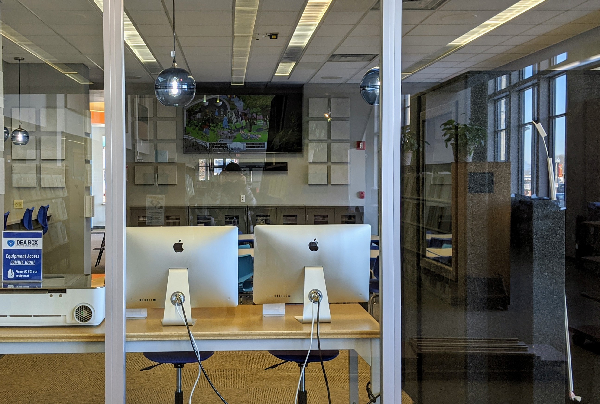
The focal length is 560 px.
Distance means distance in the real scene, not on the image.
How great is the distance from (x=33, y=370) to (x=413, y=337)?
1.77 meters

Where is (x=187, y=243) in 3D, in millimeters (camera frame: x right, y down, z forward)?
(-520, 190, 2549)

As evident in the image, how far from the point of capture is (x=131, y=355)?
2499mm

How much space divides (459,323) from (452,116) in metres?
0.95

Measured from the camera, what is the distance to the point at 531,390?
271 centimetres

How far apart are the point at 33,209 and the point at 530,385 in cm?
258

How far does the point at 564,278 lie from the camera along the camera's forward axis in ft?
8.74

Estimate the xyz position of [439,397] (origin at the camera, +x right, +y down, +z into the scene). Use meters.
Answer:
(0.63, 0.89, 2.67)

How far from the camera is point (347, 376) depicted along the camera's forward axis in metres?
2.77

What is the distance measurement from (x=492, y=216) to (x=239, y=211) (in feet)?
7.33

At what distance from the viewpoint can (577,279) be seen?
2.66 metres

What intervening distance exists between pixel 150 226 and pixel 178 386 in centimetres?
81

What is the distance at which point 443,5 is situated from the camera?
2572 millimetres

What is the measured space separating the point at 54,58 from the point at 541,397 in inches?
113

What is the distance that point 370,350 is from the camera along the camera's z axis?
2611mm

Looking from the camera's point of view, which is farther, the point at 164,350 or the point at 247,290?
the point at 247,290

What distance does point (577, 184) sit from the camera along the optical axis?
8.60 ft

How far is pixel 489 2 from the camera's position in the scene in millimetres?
2631

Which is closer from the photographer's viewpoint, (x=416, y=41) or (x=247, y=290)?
(x=416, y=41)

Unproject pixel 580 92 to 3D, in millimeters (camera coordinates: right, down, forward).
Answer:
(1251, -494, 2614)
